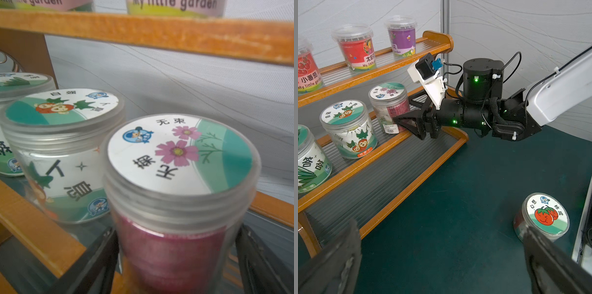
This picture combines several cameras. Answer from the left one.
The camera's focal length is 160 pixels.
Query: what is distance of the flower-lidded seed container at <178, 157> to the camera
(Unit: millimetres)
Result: Roughly 79 millimetres from the viewpoint.
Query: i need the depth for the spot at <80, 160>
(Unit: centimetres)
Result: Roughly 13.0 centimetres.
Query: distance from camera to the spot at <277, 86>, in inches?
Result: I'd say 11.0 inches.
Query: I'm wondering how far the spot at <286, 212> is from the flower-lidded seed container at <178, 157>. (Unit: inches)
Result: It comes to 6.5 inches.
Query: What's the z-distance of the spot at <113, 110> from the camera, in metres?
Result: 0.139 metres or so.
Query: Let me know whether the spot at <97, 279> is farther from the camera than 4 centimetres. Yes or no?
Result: yes
